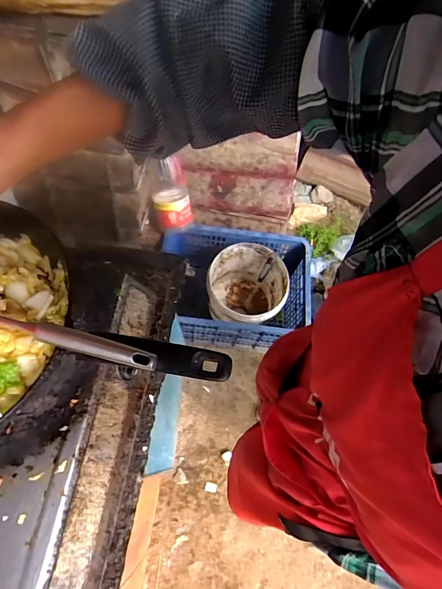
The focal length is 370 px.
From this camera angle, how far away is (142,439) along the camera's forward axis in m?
0.621

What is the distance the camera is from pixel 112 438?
1.831ft

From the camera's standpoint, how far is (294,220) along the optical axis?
1577 mm

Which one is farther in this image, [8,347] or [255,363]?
[255,363]

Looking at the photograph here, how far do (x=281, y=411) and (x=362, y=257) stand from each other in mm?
284

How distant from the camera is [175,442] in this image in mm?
1267

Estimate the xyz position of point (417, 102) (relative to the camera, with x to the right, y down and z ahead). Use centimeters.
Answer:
(10.8, -10.5, 20.6)

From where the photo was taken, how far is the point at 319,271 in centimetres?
159.7

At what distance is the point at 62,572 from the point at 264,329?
80.3cm

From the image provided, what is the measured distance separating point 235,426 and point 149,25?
1.254 m

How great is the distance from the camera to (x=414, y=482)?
0.781 ft

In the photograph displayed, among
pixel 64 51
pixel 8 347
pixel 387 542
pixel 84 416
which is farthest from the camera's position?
pixel 64 51

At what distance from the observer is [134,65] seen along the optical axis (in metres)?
0.255

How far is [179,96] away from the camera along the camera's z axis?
277 mm

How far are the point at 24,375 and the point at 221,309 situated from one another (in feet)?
2.535

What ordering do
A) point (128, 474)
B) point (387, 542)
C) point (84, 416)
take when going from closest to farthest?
point (387, 542), point (84, 416), point (128, 474)

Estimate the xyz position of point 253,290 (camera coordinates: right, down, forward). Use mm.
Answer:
(125, -16, 1431)

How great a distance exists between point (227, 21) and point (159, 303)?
20.42 inches

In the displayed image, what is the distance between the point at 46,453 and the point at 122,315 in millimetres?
222

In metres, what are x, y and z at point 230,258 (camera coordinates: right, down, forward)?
(0.034, -0.126, 1.296)

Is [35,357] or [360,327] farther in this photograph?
[35,357]

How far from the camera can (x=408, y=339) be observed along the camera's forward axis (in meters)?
0.241

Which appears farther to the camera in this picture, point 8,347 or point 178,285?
point 178,285
